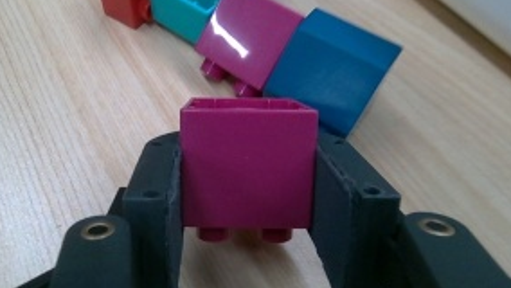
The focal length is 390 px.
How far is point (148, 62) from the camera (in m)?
0.159
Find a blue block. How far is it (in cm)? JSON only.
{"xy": [335, 62], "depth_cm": 12.1}
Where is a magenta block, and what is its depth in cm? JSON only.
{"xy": [251, 27], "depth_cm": 13.6}
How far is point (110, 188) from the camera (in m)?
0.128
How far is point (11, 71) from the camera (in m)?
0.156
